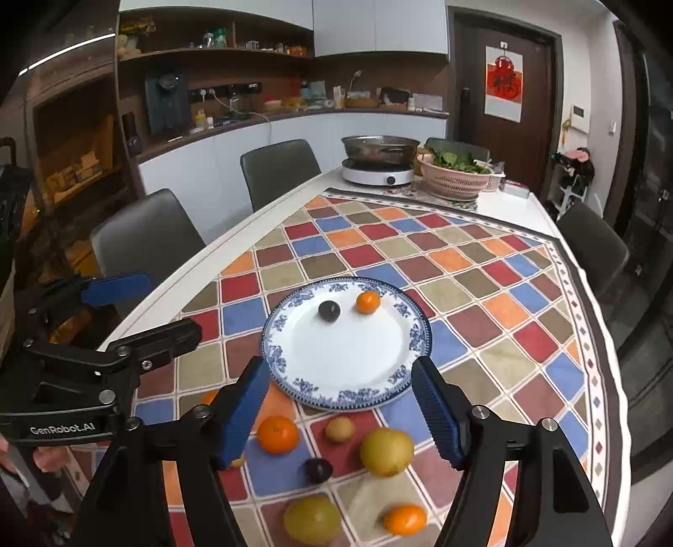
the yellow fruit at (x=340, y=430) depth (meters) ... 0.220
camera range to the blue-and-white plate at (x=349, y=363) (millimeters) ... 300
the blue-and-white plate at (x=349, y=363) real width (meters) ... 0.212
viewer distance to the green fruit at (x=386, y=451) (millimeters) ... 183
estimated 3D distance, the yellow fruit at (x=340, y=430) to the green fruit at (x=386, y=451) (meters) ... 0.053
